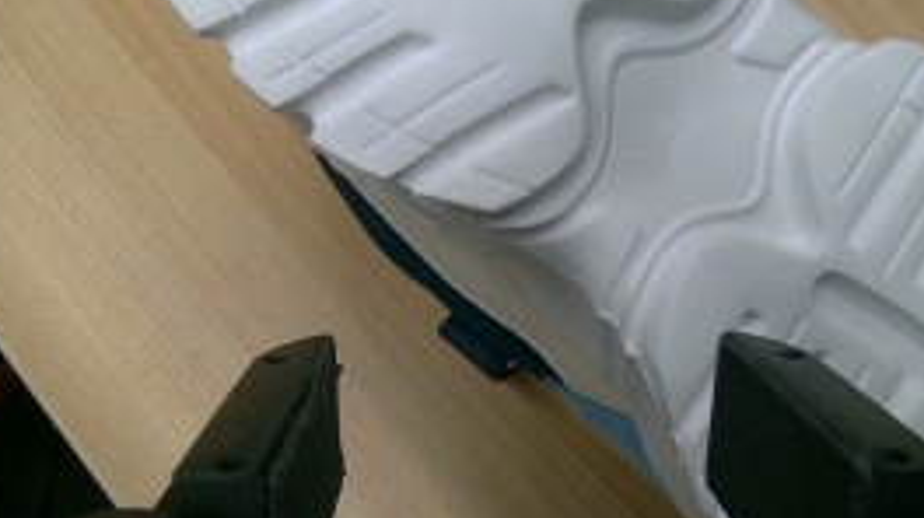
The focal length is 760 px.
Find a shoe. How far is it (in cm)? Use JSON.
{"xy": [673, 169], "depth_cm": 12.5}
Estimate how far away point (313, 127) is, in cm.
10.6
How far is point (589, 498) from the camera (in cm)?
20.0
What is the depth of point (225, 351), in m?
0.211
